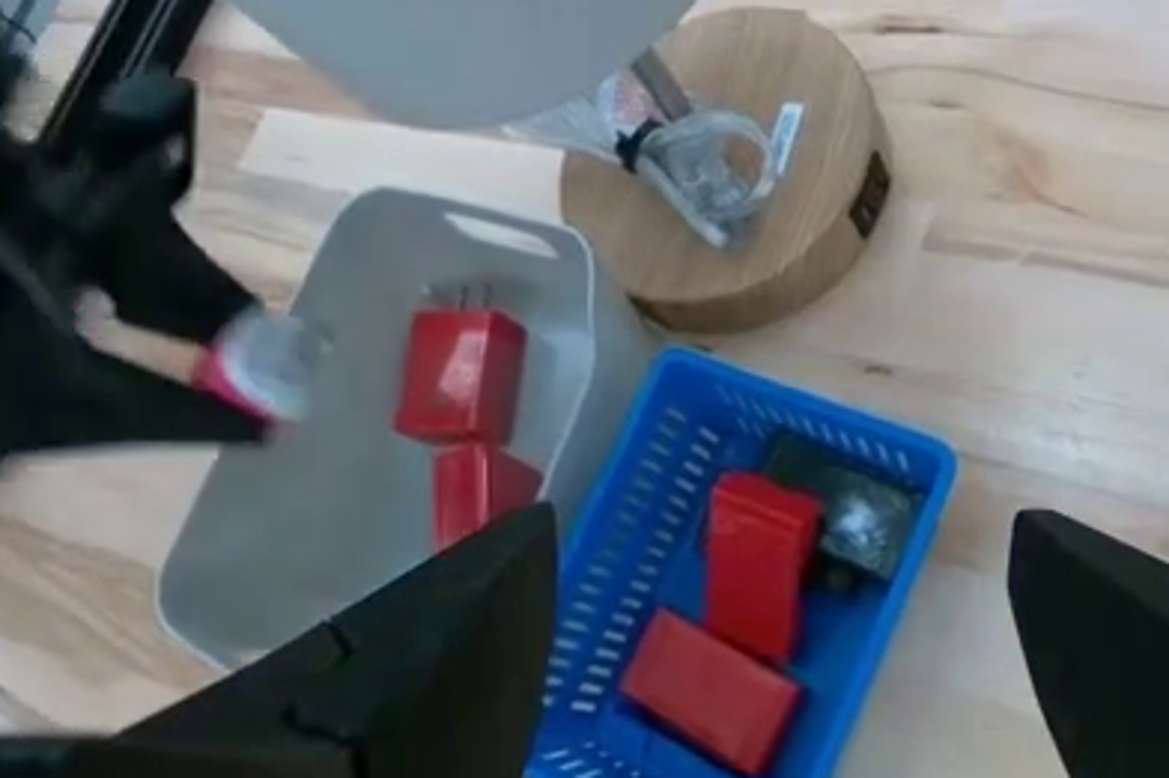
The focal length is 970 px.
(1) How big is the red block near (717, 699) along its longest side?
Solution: 6.1 centimeters
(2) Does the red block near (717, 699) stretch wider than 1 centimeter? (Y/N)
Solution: Y
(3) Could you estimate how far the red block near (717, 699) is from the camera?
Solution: 33.7 centimeters
